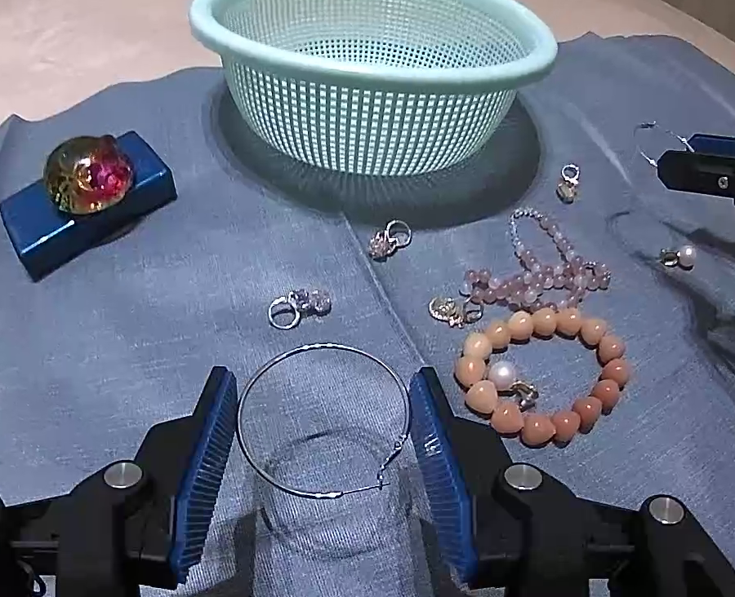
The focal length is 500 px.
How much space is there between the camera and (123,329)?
0.194 m

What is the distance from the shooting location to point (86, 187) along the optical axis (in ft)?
0.660

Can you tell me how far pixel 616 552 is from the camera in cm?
6.5

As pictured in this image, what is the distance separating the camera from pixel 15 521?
6.3 centimetres

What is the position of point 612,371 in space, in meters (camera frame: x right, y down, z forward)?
(0.100, 0.031, 0.187)

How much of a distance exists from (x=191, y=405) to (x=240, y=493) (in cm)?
3.9

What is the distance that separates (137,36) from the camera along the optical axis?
37.1 centimetres

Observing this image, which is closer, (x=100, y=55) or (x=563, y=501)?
(x=563, y=501)

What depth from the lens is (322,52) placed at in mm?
338

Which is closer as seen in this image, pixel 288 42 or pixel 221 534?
pixel 221 534

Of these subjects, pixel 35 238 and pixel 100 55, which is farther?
pixel 100 55

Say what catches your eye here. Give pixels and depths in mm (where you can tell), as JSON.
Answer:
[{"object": "green basket", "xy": [368, 124], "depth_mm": 213}, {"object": "peach bracelet", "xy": [558, 322]}, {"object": "bed", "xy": [77, 34], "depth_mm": 387}, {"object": "pink bead necklace", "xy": [534, 280]}]

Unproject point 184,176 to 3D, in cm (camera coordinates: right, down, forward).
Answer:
(-9.8, -6.5, 25.3)

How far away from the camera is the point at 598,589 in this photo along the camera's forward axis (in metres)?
0.138

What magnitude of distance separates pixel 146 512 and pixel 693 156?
9.43 inches

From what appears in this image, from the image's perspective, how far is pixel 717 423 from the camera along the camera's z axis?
0.589 ft

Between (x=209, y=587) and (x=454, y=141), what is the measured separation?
0.710ft

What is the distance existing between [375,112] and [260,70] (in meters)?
0.052
